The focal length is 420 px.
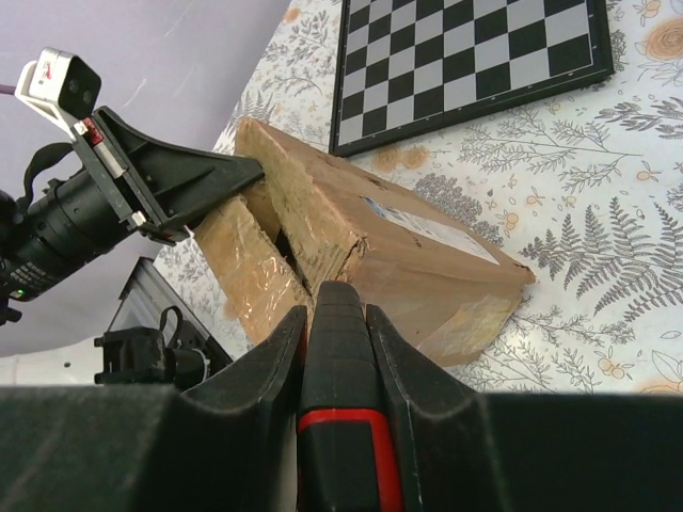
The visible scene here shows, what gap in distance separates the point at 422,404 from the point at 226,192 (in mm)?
271

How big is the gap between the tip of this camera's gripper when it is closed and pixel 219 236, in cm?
18.5

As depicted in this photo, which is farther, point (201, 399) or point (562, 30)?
point (562, 30)

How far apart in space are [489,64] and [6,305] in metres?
0.491

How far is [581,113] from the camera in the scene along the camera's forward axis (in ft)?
1.276

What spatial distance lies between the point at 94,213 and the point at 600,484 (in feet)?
1.096

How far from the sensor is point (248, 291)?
0.266 m

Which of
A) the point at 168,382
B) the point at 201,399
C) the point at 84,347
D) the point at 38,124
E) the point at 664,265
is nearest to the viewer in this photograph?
the point at 201,399

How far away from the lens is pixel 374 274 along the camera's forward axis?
0.710 feet

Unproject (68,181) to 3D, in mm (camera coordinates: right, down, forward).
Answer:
(-199, -57, 302)

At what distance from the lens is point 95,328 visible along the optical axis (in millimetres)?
801

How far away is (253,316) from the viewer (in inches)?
10.19

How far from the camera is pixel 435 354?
0.322 m

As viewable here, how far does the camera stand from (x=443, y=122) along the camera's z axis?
1.486 feet

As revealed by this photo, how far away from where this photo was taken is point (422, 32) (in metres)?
0.504

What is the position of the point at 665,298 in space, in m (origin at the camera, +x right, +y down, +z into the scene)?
(0.247, 0.029, 0.316)

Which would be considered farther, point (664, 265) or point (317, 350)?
point (664, 265)

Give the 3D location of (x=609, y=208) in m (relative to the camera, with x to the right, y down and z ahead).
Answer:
(0.228, -0.044, 0.354)

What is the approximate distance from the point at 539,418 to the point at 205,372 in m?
0.608

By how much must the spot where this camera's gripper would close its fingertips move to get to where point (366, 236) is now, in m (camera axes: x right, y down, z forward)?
(0.014, -0.031, 0.061)

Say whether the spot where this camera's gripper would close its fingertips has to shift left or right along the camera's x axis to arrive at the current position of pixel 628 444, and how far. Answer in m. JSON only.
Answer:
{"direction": "right", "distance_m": 0.023}

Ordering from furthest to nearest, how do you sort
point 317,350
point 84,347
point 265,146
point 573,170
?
point 84,347 > point 573,170 > point 265,146 > point 317,350

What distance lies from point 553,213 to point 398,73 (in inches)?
10.15

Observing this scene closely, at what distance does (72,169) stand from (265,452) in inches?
28.80

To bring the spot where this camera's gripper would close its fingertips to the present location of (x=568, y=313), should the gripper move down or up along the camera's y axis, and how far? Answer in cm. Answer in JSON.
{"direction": "down", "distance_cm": 2.5}

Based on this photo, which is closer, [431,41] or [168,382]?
[431,41]

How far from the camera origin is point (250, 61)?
777mm
